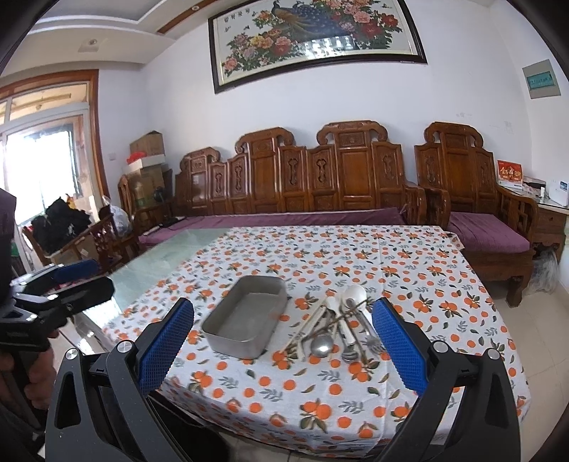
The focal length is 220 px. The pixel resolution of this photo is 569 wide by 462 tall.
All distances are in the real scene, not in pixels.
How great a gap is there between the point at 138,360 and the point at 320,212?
151.7 cm

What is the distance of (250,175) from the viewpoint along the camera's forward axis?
5.764 ft

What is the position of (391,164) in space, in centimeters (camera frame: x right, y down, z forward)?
(76.2, -53.1, 134.5)

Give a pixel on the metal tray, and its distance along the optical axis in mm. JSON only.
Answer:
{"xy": [245, 320], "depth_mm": 465}

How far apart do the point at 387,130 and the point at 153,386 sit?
5.681 feet

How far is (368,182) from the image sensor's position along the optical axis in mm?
1431

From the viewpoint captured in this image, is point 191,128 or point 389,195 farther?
point 191,128

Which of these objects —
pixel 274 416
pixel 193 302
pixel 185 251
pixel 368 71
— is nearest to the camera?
pixel 274 416

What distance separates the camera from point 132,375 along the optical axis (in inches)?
2.07

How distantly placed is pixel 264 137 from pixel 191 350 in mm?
1638

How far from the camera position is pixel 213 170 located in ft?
6.21

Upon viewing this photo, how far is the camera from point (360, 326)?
400 millimetres

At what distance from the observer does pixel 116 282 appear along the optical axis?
2.308ft

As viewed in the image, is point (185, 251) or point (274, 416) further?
point (185, 251)

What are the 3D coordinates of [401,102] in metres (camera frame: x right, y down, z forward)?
(0.866, -1.008, 1.197)

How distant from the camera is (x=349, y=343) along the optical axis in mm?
363

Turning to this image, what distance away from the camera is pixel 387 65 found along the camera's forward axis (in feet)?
3.62

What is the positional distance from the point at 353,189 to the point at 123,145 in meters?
2.49
